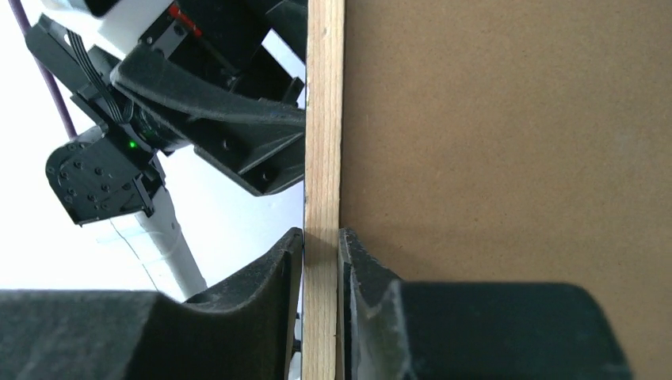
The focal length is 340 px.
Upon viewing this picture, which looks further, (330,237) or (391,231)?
(391,231)

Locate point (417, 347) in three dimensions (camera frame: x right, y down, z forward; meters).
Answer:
(0.009, 0.016, 0.036)

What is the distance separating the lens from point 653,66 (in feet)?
0.525

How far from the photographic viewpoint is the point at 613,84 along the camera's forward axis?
0.159 metres

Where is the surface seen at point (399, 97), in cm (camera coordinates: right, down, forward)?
(2.8, -4.3, 15.2)

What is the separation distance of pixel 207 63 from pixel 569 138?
20.0 cm

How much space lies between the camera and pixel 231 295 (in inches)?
2.91

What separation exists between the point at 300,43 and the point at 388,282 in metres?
0.187

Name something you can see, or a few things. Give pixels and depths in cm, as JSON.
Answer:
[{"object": "brown backing panel", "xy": [508, 134], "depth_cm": 15.6}]

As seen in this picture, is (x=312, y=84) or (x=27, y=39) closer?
(x=312, y=84)

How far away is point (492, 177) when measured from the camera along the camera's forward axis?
0.517 ft

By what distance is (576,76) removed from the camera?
157 mm

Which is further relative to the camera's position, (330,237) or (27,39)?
(27,39)

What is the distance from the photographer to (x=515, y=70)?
0.153 metres

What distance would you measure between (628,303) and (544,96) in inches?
4.18

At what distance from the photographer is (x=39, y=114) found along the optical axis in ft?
1.897

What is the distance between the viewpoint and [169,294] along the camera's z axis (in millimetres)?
323

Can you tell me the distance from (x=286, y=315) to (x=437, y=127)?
0.334ft
